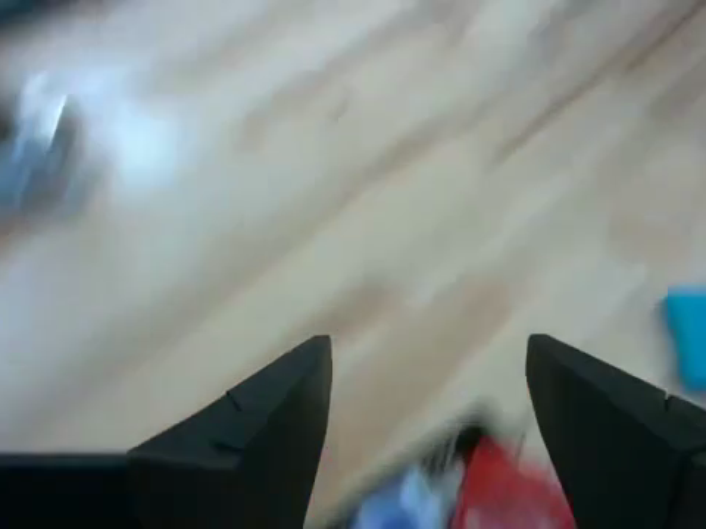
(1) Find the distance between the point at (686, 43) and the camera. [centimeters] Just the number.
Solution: 39.7
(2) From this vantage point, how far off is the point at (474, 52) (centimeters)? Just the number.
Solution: 40.1
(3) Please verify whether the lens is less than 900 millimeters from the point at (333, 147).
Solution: yes
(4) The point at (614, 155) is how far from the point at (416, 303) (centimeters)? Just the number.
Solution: 19.7
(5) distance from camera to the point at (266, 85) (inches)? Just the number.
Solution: 15.4
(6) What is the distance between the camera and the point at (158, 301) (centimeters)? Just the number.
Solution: 31.4
